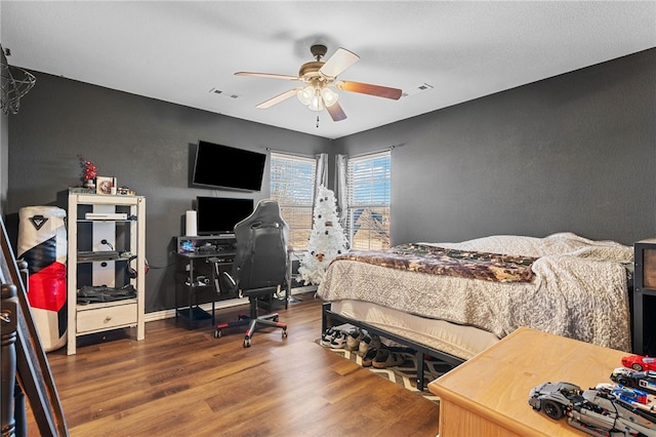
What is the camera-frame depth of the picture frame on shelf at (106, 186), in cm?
321.2
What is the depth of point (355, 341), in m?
2.895
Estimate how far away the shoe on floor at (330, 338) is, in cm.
310.9
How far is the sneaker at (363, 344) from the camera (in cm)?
280.3
